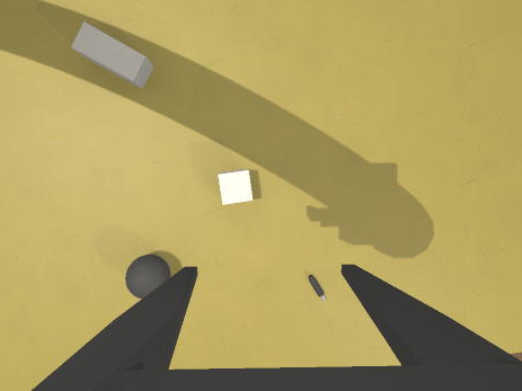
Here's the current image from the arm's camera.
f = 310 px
(1) how far do I still have to push forward to be even with the plug
Solution: 28.9 centimeters along the approach axis.
(2) In the approach direction, what's the distance between the fingertips and the cube at column 235, row 186?
Solution: 26.2 centimeters.
(3) Which way is the plug, left or right of the gripper jaws?
Solution: For the plug, it's right.
(4) What planar move lines the claw up with the box at column 112, row 55, no forward motion?
Solution: Move 16.3 centimeters left and 14.5 centimeters up to align with the box at column 112, row 55.
